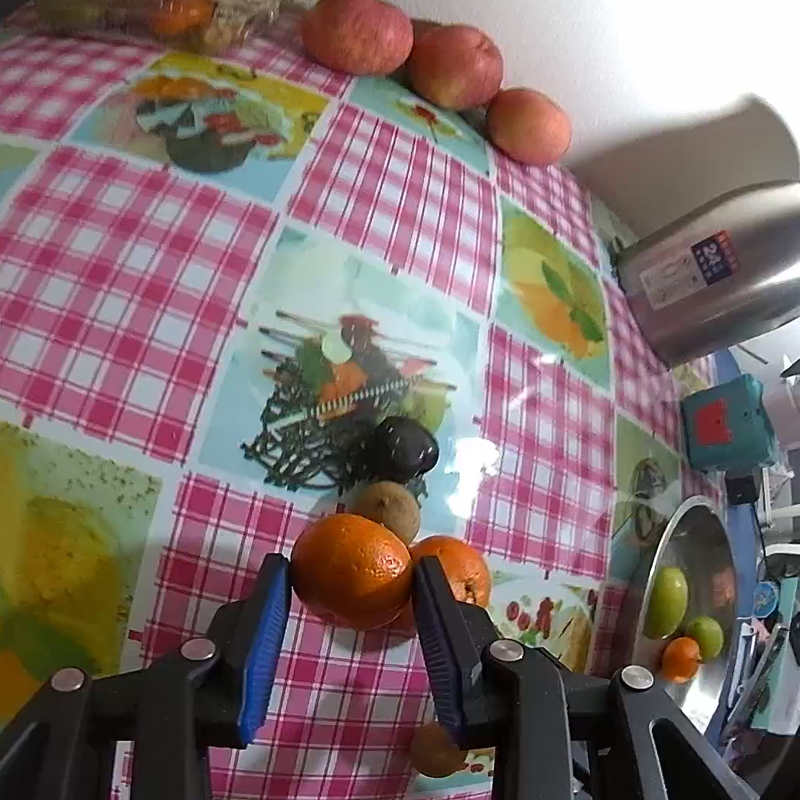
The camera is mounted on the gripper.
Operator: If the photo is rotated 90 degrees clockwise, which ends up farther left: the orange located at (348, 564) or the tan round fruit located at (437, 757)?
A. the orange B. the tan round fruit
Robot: B
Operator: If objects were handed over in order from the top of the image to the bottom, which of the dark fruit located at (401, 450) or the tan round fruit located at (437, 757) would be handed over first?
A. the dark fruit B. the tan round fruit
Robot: A
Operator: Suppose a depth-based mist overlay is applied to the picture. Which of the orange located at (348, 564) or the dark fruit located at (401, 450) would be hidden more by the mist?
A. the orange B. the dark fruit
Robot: B
